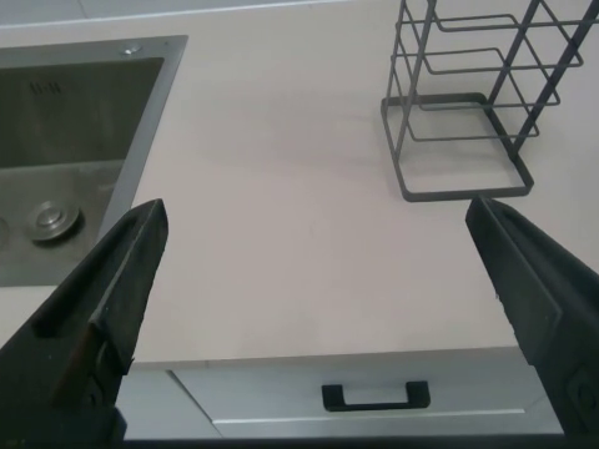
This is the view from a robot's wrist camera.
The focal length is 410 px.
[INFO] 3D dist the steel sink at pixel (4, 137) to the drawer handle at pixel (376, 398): 72.0 cm
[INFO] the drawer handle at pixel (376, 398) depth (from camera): 40.9 cm
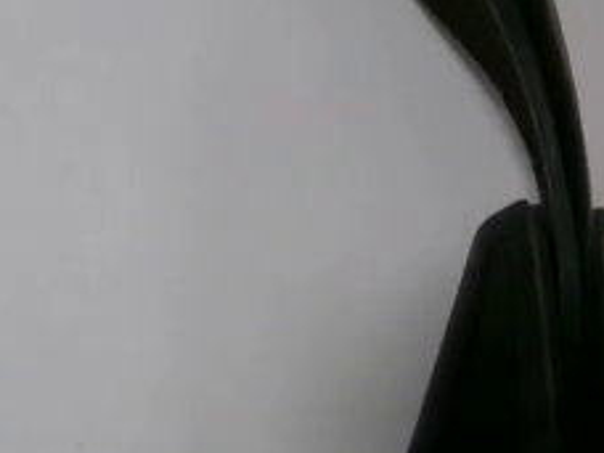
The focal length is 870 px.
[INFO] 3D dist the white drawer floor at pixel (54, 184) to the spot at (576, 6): 8.8 cm
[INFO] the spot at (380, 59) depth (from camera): 14.2 cm
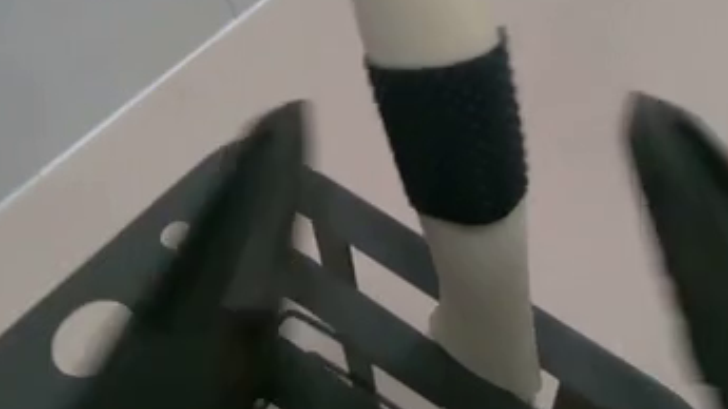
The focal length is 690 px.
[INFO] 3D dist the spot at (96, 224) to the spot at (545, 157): 30.9 cm
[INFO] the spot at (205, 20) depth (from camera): 59.4 cm
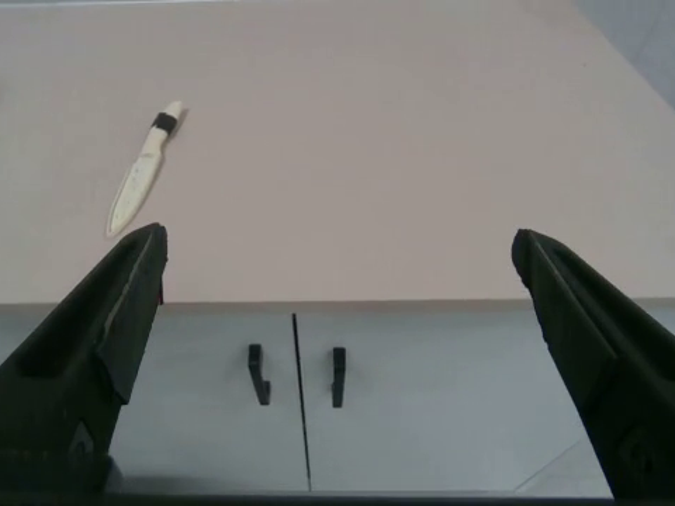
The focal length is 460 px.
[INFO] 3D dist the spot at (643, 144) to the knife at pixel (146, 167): 51.6 cm
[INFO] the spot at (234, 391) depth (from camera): 52.8 cm
